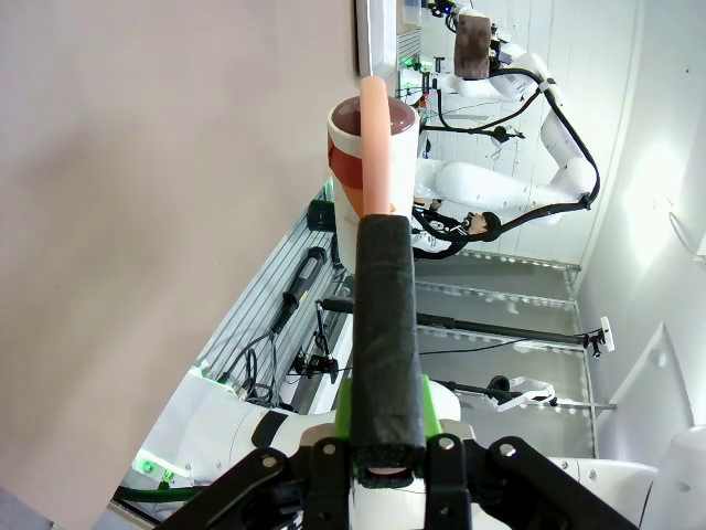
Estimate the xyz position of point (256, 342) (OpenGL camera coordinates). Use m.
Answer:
(-0.191, -0.142, -0.772)

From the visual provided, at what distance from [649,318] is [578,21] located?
2.577m

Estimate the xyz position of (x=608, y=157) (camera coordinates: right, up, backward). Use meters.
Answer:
(2.548, 1.133, -3.298)

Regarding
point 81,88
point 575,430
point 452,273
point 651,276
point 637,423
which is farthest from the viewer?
point 452,273

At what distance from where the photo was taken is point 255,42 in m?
0.358

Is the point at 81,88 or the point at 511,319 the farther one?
the point at 511,319

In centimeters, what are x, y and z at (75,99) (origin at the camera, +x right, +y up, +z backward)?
(-16.4, 10.1, -18.1)

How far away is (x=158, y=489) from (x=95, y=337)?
0.299 meters

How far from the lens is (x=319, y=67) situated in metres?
0.529

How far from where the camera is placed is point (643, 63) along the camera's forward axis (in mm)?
2559

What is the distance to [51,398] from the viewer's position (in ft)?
0.625

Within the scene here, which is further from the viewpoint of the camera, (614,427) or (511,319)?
(511,319)

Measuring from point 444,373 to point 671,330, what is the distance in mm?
1931

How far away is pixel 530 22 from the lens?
2.788 metres

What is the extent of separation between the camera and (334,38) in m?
0.565

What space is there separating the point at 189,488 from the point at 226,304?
9.75 inches

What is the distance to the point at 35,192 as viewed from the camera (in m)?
0.169

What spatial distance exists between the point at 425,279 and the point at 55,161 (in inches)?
163.61

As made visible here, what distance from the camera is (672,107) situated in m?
2.150

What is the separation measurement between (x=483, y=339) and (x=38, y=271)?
3.697 meters

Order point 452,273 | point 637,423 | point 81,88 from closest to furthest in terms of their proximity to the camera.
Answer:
point 81,88 → point 637,423 → point 452,273

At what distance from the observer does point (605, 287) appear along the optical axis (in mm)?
3356

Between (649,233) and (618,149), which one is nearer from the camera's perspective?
(649,233)
